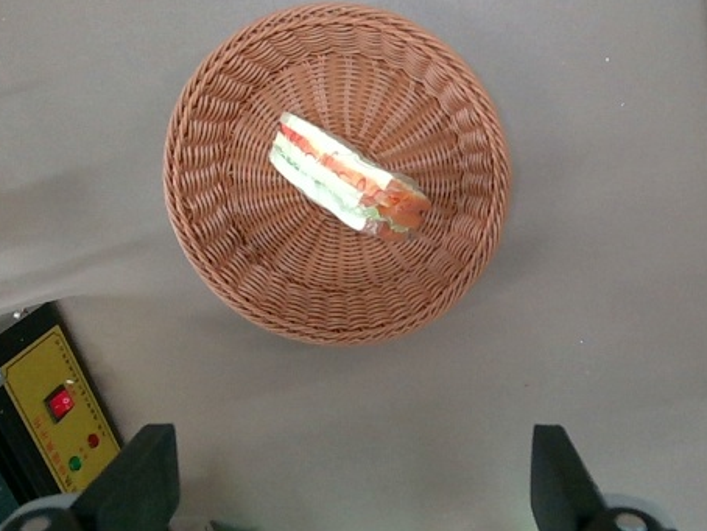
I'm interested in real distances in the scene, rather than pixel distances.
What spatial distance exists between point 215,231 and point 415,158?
193 millimetres

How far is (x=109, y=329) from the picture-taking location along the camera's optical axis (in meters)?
0.63

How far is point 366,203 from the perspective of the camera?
440 millimetres

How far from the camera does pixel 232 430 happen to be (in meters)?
0.66

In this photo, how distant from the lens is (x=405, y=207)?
45.8cm

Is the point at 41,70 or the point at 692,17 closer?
the point at 692,17

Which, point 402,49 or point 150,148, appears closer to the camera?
point 402,49

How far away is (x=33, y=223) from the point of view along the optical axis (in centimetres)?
60.2

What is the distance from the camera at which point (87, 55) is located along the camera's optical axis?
548mm

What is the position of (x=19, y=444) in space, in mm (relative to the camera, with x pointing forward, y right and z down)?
(529, -275, 148)

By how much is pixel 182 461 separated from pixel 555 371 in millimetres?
408

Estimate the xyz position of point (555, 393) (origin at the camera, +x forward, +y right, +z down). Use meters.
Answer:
(0.618, 0.210, 0.133)

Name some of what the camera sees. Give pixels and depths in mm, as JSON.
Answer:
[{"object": "basket", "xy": [221, 251], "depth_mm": 561}, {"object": "sandwich", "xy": [349, 176], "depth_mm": 455}]

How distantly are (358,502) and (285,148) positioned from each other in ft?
1.31

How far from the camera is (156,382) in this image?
64.7 cm

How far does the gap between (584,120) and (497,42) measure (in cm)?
10.7

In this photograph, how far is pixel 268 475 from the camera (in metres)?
0.67

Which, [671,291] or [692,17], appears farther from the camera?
[671,291]
